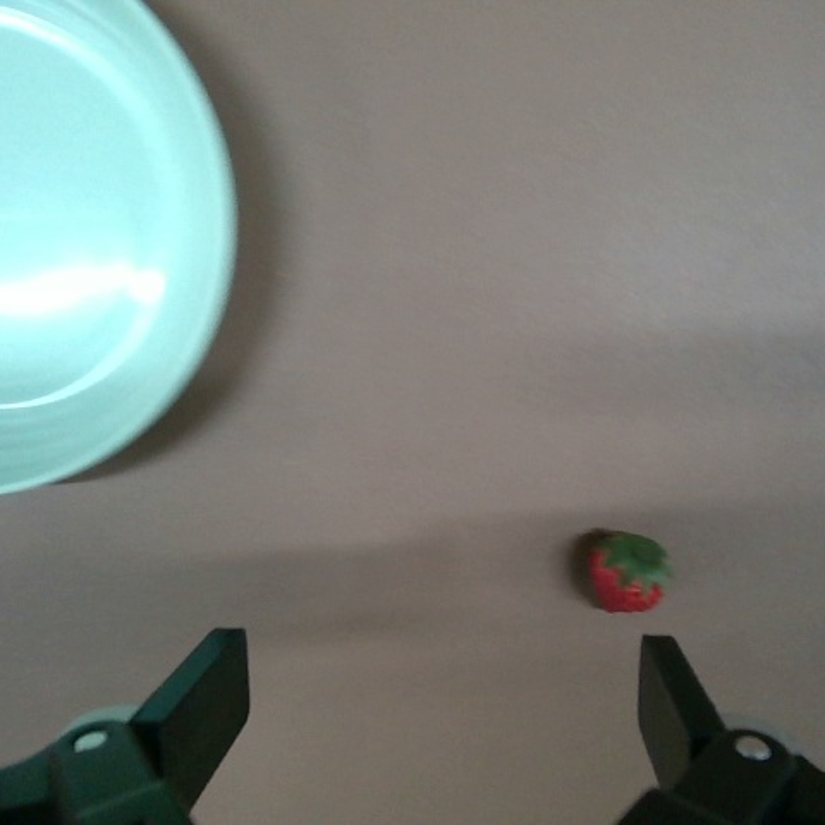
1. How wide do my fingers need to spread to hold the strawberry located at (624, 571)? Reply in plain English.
That'd be about 3.2 centimeters.
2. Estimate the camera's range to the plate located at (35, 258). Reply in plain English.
It's 24.8 centimeters away.
